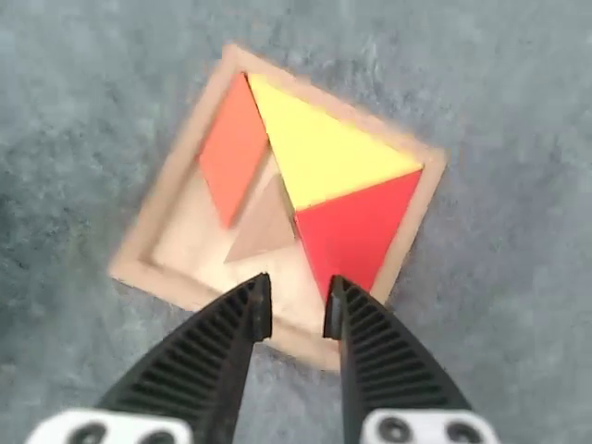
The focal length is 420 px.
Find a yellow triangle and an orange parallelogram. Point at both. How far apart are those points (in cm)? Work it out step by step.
Yellow triangle: at (323, 148), depth ≈ 20.1 cm
Orange parallelogram: at (232, 152), depth ≈ 19.4 cm
Gap across the image ≈ 4.2 cm
Depth gap = 20.1 - 19.4 = 0.7 cm
Total distance = √(gap across the image² + depth gap²) = √(4.2² + 0.7²) = 4.3 cm
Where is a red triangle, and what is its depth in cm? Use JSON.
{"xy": [351, 227], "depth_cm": 20.0}
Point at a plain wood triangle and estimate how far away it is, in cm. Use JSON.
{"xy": [266, 227], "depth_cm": 19.7}
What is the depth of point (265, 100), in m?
0.199
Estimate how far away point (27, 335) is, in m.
0.188
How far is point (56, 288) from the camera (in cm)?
19.1
